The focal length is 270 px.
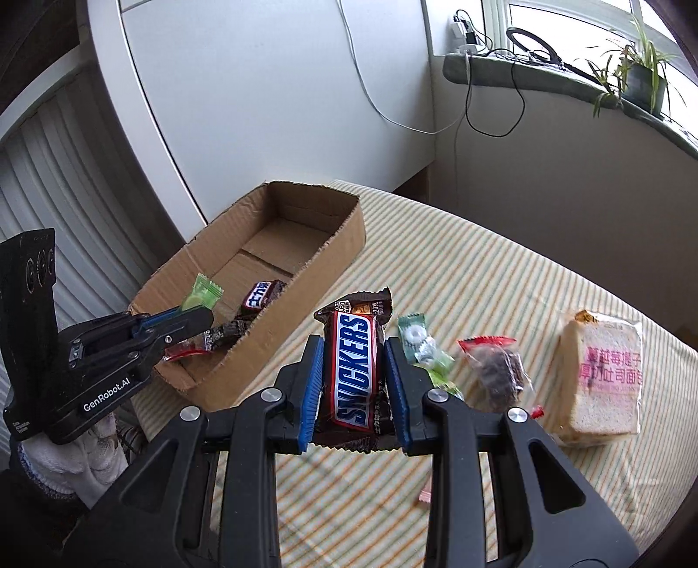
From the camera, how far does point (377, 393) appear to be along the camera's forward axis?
0.094 metres

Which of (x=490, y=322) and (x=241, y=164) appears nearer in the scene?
(x=490, y=322)

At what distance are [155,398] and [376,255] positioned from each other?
11.74 inches

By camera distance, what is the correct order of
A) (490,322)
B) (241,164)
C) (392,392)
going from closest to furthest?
(392,392) < (490,322) < (241,164)

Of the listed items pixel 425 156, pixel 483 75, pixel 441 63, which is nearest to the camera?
pixel 483 75

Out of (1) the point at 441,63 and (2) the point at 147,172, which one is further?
(1) the point at 441,63

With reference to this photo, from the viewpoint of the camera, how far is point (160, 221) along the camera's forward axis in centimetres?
36.4

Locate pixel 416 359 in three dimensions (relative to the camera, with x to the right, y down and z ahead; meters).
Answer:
(0.053, 0.068, 0.207)

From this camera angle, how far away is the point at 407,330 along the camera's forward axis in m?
0.225

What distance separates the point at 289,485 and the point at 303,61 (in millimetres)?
494

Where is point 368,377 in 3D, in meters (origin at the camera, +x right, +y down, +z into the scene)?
(0.007, 0.038, 0.098)

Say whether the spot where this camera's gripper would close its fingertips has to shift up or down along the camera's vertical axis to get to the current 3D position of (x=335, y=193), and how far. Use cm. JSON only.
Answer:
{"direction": "up", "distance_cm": 12.8}

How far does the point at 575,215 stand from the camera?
0.452m

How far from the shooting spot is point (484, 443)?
61 mm

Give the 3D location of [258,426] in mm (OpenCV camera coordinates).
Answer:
(-25, 41, 61)

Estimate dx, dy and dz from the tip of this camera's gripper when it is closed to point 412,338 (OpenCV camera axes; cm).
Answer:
(5.1, 1.6, 8.9)

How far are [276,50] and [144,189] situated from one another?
11.43 inches

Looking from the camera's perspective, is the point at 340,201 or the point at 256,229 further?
the point at 256,229

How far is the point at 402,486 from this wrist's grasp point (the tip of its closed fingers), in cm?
11.6

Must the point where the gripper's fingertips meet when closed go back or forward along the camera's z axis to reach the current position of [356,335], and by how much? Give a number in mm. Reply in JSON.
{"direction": "back", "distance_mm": 19}

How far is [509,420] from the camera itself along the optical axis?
0.196 feet

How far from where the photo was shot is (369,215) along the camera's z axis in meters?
0.349

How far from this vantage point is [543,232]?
21.56 inches

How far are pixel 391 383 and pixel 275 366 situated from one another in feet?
0.543

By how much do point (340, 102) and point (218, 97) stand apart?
0.214 m

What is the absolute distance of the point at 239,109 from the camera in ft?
0.911

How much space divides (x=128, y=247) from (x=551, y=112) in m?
0.846
